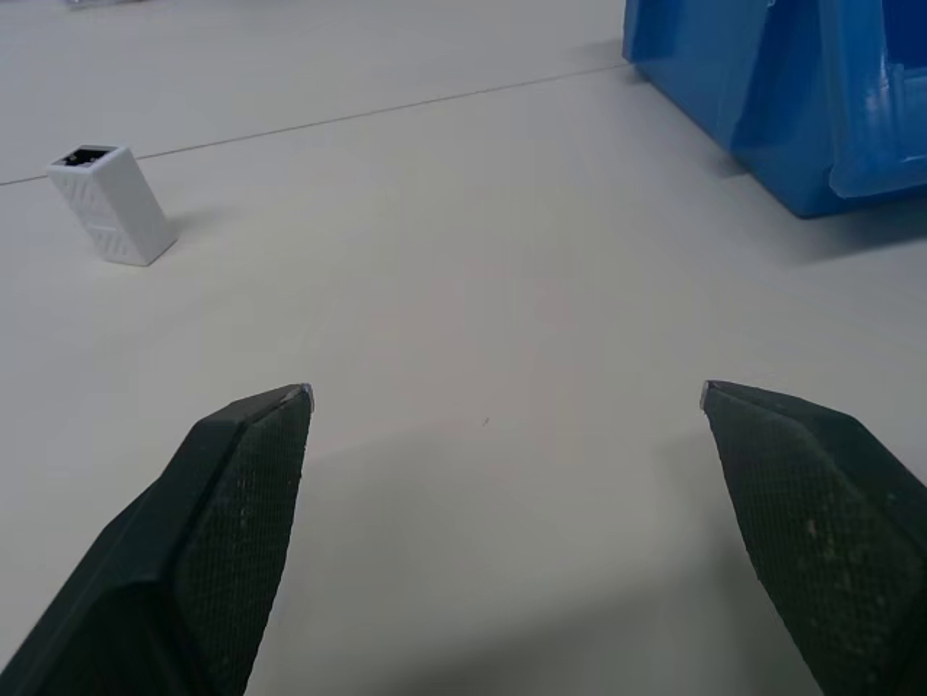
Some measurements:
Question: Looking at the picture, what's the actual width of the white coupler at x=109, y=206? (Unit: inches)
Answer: About 1.0 in.

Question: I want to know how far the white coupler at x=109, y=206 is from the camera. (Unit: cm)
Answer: I'd estimate 18.0 cm.

